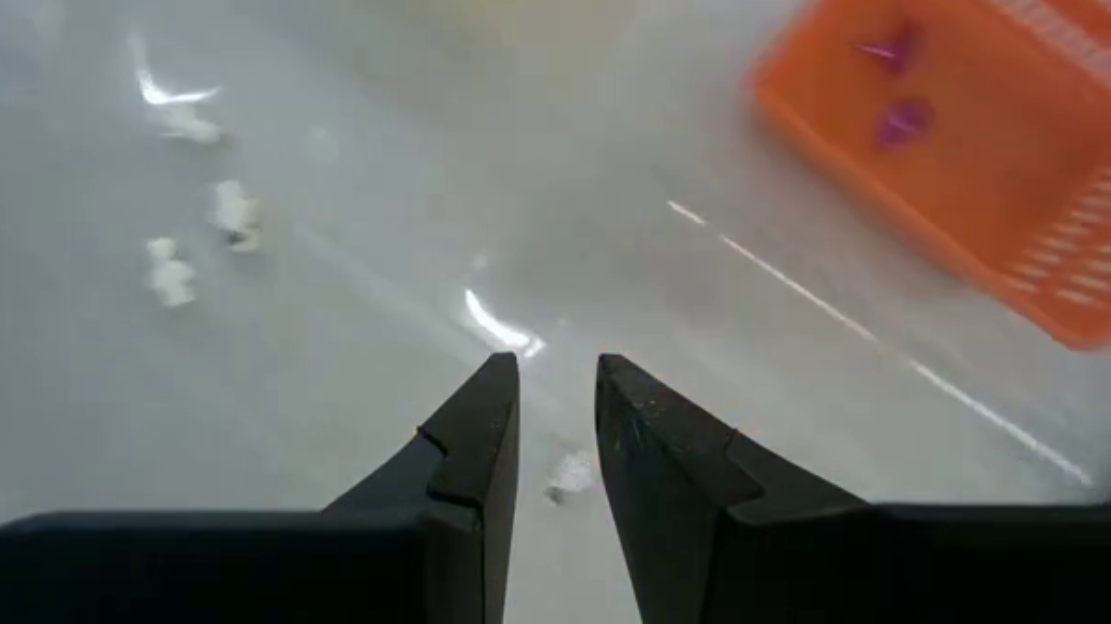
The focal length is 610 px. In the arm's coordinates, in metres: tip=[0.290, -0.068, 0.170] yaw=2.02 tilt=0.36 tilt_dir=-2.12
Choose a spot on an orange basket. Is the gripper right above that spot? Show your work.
Orange basket: pixel (963, 123)
Where the gripper would land: (609, 305)
Offset right in the picture ≈ 0.147 m
Offset up in the picture ≈ 0.079 m
Picture right, in the arm's axes = (cos(yaw), sin(yaw)) = (cos(2.02), sin(2.02)) = (-0.434, 0.901)
Picture up, in the arm's axes = (-sin(yaw), cos(yaw)) = (-0.901, -0.434)
Move = offset right · picture right + offset up · picture up = 0.147 · (-0.434, 0.901) + 0.079 · (-0.901, -0.434) = (-0.135, 0.098) m
New position = tip + move = (0.290, -0.068) + (-0.135, 0.098) = (0.155, 0.030) m
Length of the move = √((-0.135)² + 0.098²) = 0.167 m
Lined up (within 0.02 m)? 0.167 ≥ 0.02, so no
